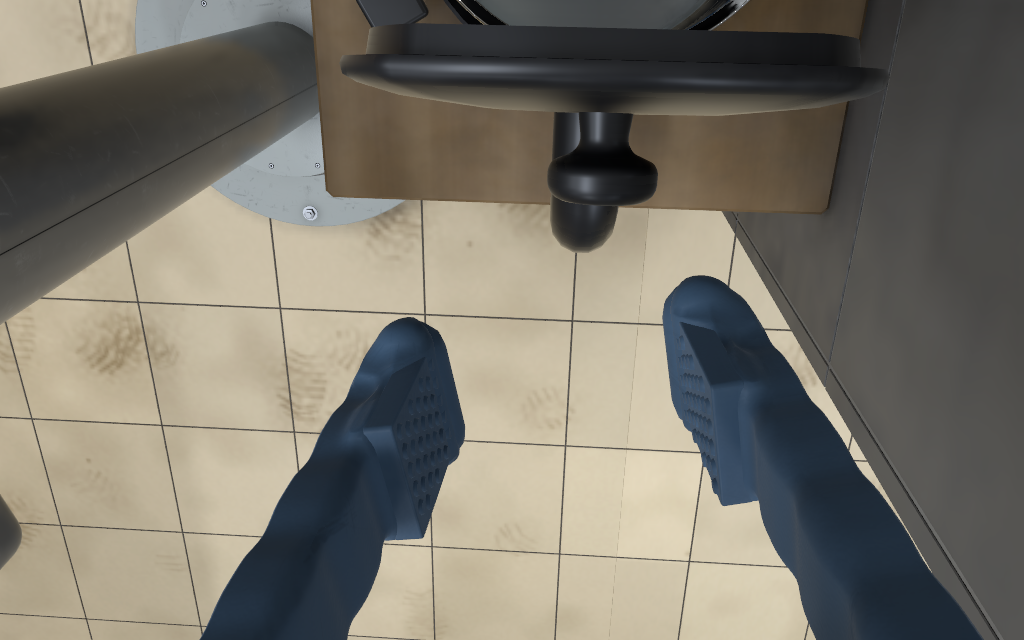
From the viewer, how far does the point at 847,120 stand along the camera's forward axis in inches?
17.70

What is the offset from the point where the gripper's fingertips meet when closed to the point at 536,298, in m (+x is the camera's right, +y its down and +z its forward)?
(0.035, -0.050, 1.310)

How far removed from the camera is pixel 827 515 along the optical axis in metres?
0.103

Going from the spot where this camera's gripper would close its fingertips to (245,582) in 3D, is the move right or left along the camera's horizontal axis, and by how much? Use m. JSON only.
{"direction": "left", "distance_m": 0.047}

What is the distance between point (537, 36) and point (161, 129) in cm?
65.7

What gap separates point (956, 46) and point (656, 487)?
4.586ft

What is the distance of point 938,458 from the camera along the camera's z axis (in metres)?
0.329

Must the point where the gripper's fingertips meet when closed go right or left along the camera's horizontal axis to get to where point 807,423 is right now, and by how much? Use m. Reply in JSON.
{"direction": "right", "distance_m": 0.034}

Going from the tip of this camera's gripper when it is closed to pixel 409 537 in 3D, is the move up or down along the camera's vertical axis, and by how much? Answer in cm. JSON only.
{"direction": "down", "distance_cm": 3.0}

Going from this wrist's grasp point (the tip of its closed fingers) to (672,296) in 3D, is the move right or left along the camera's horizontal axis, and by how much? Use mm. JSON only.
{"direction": "right", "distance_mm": 22}

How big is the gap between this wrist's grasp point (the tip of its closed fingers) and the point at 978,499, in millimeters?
209

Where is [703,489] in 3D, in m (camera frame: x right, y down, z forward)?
(0.390, 0.345, 1.641)

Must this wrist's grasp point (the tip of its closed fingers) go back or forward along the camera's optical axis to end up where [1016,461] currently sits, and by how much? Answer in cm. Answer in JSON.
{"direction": "forward", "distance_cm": 9.8}

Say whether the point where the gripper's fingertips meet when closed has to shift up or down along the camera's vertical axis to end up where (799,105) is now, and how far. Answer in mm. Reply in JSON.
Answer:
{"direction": "up", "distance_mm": 50}

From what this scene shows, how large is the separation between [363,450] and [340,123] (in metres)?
0.362

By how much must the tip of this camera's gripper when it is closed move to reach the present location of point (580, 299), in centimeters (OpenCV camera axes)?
(11.6, -4.8, 130.6)

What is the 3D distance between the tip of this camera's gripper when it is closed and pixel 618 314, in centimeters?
132.7

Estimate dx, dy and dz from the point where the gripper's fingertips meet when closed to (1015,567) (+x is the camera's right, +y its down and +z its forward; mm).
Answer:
(160, 73, 96)

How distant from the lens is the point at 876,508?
0.102 meters

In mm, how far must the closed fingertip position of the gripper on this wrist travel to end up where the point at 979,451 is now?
206
